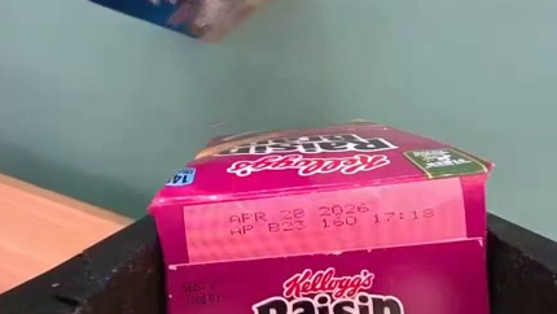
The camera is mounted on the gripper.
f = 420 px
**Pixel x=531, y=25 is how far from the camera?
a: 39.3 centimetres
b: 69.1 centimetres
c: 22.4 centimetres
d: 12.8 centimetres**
c: 22.4 centimetres

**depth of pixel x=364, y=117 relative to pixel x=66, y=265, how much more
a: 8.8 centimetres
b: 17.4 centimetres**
b: 17.4 centimetres

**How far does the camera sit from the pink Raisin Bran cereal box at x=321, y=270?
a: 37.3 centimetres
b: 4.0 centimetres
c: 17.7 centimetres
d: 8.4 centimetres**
d: 8.4 centimetres

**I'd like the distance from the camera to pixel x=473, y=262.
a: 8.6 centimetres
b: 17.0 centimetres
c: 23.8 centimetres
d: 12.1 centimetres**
a: 8.6 centimetres

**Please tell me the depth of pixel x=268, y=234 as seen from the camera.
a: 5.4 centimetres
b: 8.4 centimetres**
b: 8.4 centimetres

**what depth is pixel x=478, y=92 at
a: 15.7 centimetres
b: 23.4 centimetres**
b: 23.4 centimetres

